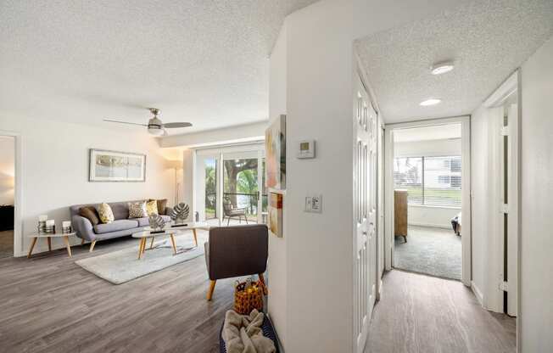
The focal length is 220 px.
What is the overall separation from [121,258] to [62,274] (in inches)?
28.4

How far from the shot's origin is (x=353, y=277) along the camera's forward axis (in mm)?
1301

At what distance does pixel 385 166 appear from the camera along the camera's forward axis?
3363 mm

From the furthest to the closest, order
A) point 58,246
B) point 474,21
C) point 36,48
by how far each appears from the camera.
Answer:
point 58,246 → point 36,48 → point 474,21

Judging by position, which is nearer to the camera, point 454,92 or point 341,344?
point 341,344

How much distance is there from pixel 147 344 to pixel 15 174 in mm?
4423

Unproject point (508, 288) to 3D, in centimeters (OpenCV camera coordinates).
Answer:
(226, 109, 217)

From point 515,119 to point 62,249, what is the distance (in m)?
6.91

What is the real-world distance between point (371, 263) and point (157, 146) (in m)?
6.20

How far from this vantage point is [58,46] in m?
1.92

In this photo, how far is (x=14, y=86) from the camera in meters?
2.76

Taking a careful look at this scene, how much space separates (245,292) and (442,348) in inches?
65.0

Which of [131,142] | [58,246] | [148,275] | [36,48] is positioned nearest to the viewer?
[36,48]

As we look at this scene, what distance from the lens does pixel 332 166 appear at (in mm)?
1345

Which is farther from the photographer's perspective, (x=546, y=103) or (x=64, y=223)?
(x=64, y=223)

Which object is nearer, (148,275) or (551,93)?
(551,93)

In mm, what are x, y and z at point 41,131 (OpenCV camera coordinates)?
(-4466, -848, 4250)

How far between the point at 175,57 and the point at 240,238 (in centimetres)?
194

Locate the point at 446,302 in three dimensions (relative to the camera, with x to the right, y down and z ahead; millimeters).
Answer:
(1832, 1357, 2404)

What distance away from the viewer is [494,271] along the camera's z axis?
2.23 meters

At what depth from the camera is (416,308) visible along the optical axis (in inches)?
90.2

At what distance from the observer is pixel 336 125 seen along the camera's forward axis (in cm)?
134

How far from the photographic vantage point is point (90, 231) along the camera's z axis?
4.12 meters
